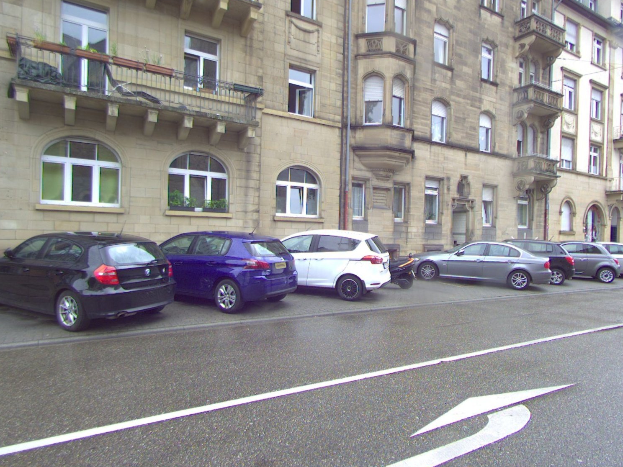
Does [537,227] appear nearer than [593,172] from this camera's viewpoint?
Yes

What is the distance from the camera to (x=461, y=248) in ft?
43.8

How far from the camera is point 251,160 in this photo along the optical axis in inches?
561

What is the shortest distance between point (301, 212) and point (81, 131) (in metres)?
7.80

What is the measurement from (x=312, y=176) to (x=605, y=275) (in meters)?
12.0

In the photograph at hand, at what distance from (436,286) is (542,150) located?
675 inches

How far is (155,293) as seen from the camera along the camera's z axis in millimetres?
6812

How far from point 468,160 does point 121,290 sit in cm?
1866

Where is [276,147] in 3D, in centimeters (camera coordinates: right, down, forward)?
(-130, -302, 1516)

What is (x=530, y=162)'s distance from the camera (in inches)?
870

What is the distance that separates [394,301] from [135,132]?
8.84 metres

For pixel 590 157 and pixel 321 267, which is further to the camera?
pixel 590 157

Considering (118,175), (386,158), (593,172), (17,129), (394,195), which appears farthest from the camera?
(593,172)

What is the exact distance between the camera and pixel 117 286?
6404 millimetres

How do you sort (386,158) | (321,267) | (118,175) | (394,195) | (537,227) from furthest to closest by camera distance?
(537,227) > (394,195) > (386,158) > (118,175) > (321,267)

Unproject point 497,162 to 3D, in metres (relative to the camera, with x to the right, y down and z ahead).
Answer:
(10.00, -3.70, 22.11)

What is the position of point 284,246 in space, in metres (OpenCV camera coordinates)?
(-0.55, 0.25, 8.42)

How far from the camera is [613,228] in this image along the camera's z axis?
2961 cm

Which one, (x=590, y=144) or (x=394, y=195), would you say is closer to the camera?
(x=394, y=195)

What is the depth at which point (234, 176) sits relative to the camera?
13936 mm

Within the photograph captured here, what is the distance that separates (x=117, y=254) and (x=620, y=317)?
30.8ft

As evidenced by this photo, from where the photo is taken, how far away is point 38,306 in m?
6.53

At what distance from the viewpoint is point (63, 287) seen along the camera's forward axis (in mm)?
6230
